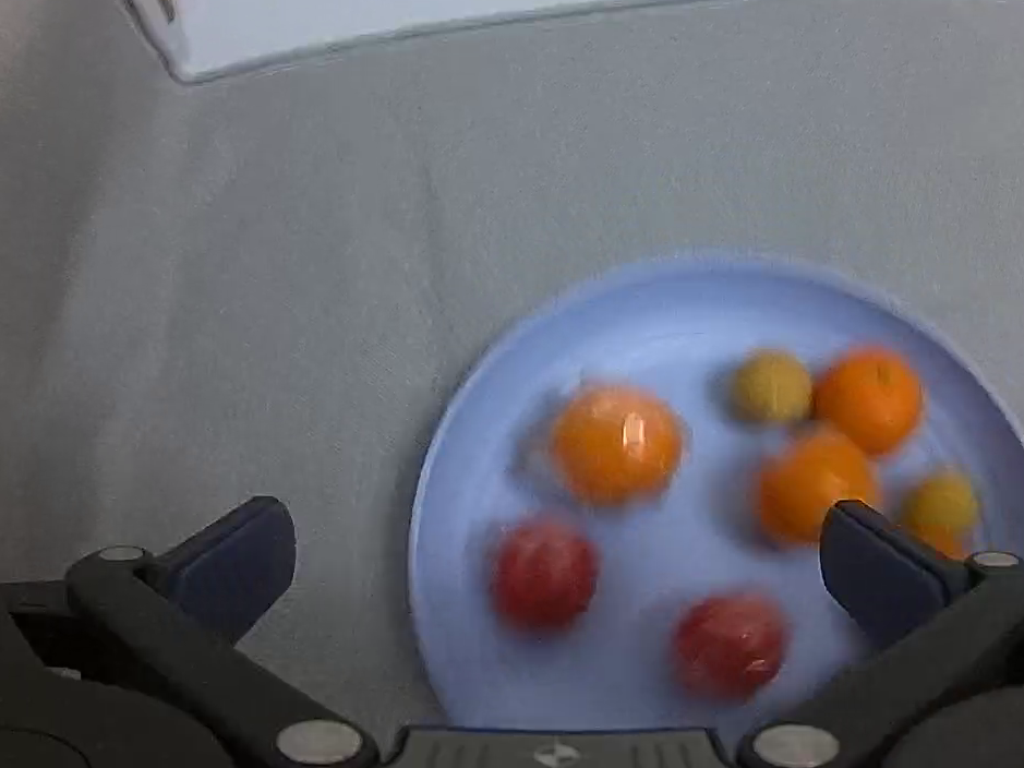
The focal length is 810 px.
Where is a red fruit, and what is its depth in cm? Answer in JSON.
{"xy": [729, 643], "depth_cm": 20.7}
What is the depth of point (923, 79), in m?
0.381
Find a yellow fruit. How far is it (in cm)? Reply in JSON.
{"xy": [771, 387], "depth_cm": 25.7}
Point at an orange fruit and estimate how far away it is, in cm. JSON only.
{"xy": [819, 470], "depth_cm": 23.1}
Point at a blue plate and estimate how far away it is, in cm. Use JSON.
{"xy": [669, 327], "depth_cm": 27.9}
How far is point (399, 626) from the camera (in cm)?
23.0
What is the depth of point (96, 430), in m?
0.257
